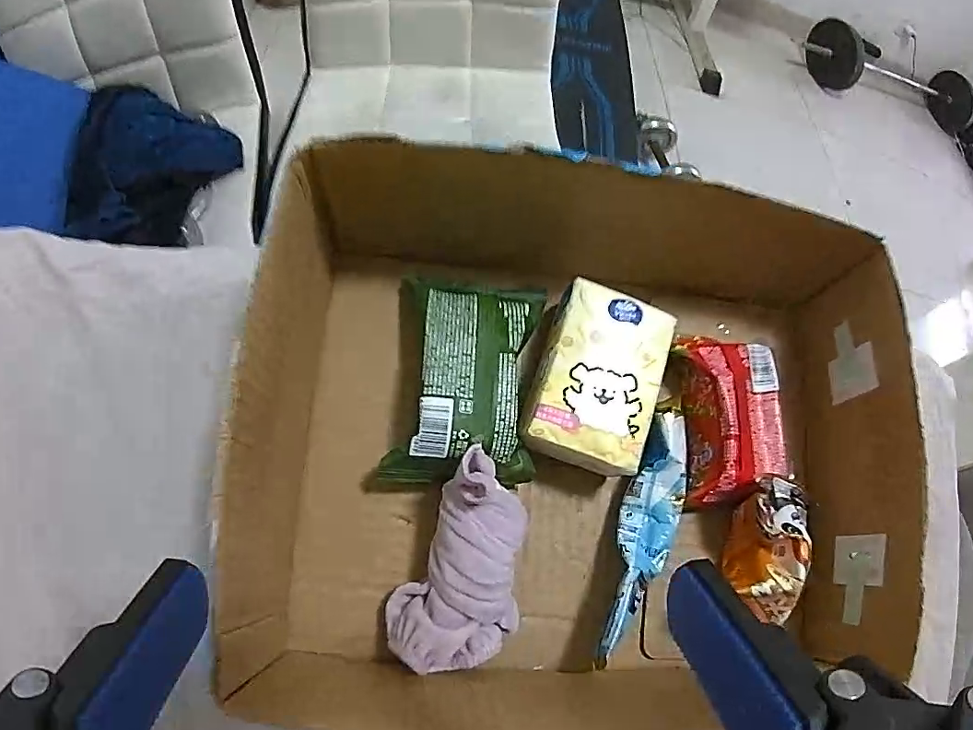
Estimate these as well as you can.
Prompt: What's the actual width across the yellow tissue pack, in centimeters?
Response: 6.4

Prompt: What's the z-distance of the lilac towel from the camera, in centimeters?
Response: 25.2

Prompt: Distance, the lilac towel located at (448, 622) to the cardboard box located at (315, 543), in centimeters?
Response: 8.6

